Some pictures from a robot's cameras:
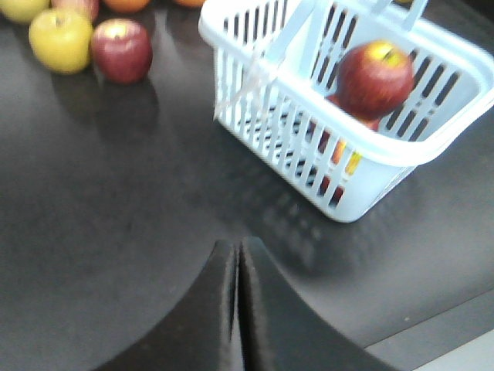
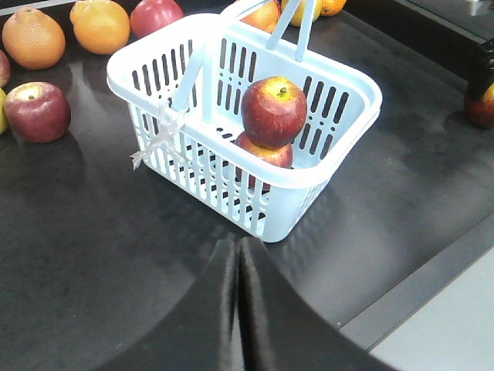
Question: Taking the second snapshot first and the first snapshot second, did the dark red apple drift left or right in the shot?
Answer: right

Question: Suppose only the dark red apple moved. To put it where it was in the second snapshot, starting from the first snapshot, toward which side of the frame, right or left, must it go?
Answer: left

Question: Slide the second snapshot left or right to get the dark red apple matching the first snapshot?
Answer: right

